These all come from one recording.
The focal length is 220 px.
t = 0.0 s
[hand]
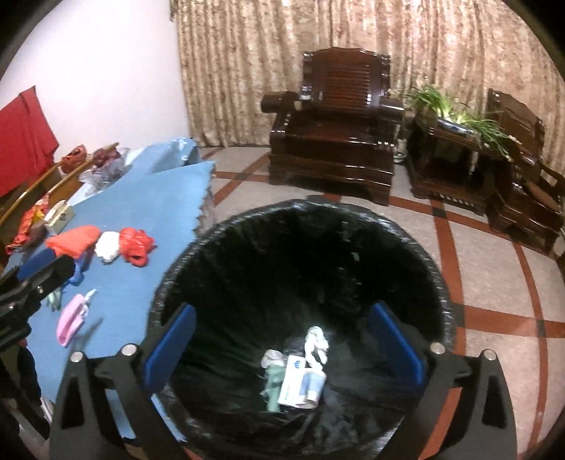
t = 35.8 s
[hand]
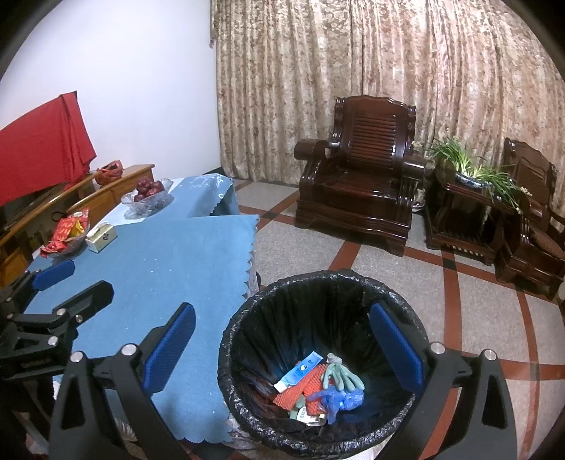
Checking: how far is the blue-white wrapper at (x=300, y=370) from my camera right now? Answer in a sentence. The depth is 461 millimeters.
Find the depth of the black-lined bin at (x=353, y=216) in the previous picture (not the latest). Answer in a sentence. That's 296 millimeters.
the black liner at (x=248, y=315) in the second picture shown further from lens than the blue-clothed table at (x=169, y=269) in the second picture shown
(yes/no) no
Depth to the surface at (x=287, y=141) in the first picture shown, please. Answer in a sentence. I'd say 1243 millimeters.
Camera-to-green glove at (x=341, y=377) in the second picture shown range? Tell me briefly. Around 412 millimeters.
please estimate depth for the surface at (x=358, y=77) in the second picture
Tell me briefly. About 1437 millimeters.
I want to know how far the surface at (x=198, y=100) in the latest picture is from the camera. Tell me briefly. About 2064 millimeters.
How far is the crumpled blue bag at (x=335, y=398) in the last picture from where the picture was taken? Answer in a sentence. The camera is 352 millimeters from the crumpled blue bag at (x=335, y=398) in the last picture.
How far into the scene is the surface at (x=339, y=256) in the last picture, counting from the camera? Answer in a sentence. It's about 1332 millimeters away.
